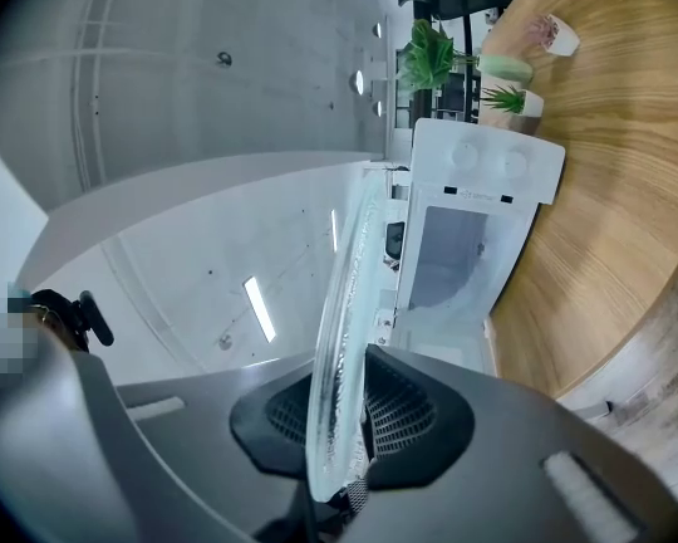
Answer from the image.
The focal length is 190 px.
The estimated depth of point (387,127) from the camera is 5.03 meters.
The estimated depth of point (397,358) from the camera is 0.09 meters.
The estimated depth of point (476,131) from the camera is 0.17 meters.
The estimated depth of point (241,229) from the camera is 2.91 meters.
The estimated depth of point (473,156) from the camera is 0.19 meters.
